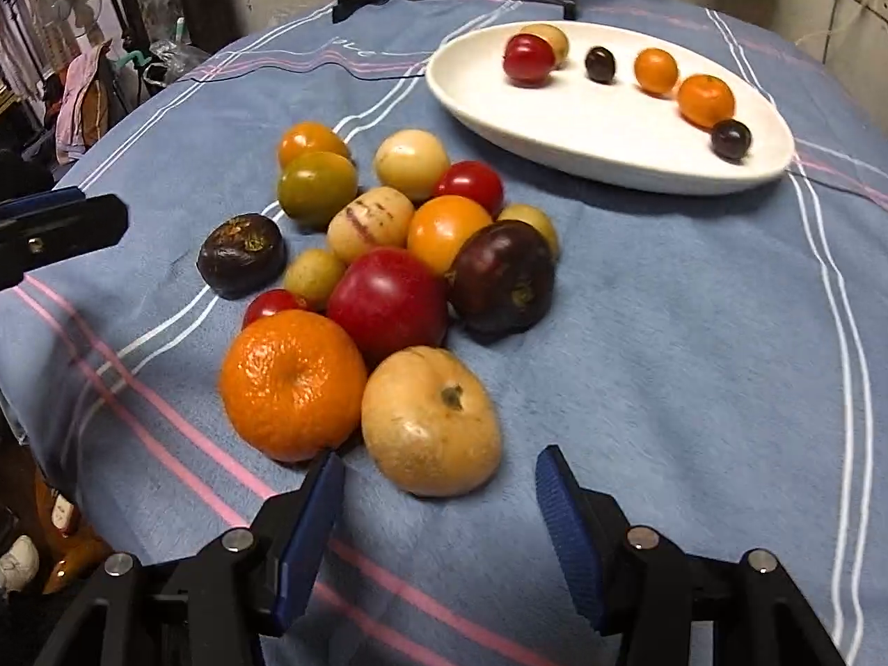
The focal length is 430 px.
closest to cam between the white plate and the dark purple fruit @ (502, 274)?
dark purple fruit
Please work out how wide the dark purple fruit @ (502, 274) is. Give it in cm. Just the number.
3.7
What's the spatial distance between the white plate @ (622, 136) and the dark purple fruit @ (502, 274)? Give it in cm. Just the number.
17.1
